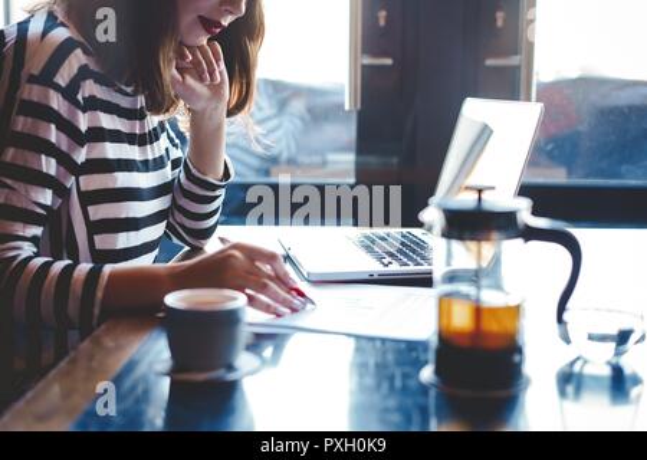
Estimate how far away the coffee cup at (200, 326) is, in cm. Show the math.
Edges: (163, 323), (244, 323)
True size ≈ 7.7 cm
Apparent size = 244 - 163 = 81 px
Focal length ≈ 820 px
Distance = focal length × true size / apparent size = 820 × 7.7 / 81 = 78.0 cm
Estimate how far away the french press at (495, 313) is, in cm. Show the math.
Edges: (484, 186), (484, 395)
True size ≈ 19.5 cm
Apparent size = 395 - 186 = 209 px
Distance = focal length × true size / apparent size = 820 × 19.5 / 209 = 76.5 cm
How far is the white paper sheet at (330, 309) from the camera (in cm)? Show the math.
Edges: (248, 309), (433, 319)
True size ≈ 22.2 cm
Apparent size = √((433 - 248)² + (319 - 309)²) = 185 px
Distance = focal length × true size / apparent size = 820 × 22.2 / 185 = 98.4 cm
